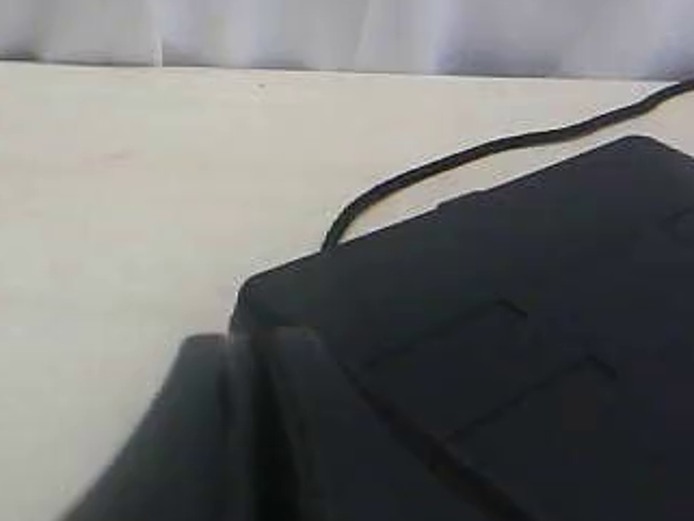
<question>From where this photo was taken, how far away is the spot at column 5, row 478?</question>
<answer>Roughly 36.2 cm.</answer>
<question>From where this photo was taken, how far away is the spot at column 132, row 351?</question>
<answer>Roughly 42.8 cm.</answer>
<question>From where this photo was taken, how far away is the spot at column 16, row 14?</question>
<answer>Roughly 61.9 cm.</answer>
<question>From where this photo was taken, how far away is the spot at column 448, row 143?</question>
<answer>Roughly 62.5 cm.</answer>
